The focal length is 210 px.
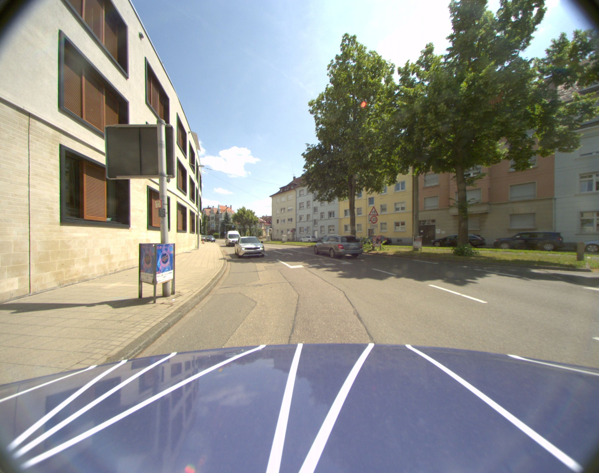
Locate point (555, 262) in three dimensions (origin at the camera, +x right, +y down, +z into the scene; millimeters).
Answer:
(11045, 1004, 9125)

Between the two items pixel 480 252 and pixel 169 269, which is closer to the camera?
pixel 169 269

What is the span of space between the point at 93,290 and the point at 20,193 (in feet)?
9.16

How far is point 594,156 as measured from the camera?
1814cm

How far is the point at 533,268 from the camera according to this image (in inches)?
322

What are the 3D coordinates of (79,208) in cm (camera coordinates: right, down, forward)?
(-676, -92, 641)

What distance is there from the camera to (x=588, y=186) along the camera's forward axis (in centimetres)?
2229

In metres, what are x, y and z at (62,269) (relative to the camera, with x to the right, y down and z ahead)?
(-6.41, 0.82, 5.67)

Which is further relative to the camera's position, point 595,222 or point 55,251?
point 595,222

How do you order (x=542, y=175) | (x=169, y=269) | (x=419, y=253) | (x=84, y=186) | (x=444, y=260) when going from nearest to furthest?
1. (x=169, y=269)
2. (x=84, y=186)
3. (x=444, y=260)
4. (x=419, y=253)
5. (x=542, y=175)

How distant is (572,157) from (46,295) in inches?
1378

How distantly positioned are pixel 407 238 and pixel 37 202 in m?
34.2

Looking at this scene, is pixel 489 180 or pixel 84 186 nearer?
pixel 84 186

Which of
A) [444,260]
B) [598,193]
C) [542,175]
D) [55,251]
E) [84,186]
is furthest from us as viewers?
[542,175]

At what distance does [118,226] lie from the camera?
27.0 feet

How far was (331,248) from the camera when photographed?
1281 centimetres

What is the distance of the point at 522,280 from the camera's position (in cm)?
659

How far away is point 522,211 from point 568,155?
5649mm

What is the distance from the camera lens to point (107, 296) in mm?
5465

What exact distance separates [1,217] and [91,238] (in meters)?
2.32

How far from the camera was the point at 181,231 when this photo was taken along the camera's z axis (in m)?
16.8

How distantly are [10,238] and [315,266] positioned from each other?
917cm

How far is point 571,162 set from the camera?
752 inches
